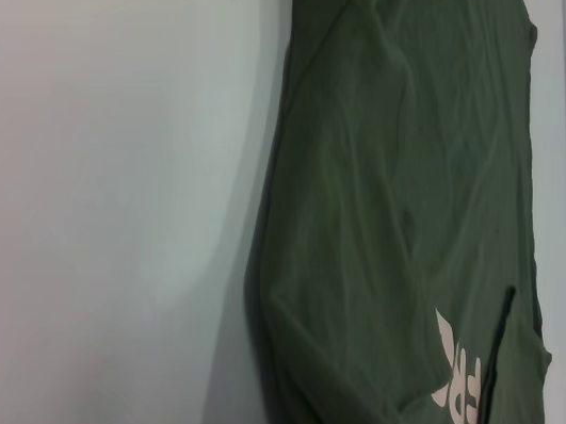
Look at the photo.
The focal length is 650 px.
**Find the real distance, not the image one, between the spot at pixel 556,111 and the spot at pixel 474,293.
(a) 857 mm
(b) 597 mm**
b

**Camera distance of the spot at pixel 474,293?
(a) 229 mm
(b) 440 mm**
b

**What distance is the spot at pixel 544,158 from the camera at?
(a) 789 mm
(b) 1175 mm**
a

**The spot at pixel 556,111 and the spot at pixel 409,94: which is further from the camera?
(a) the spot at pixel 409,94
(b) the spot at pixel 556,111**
b

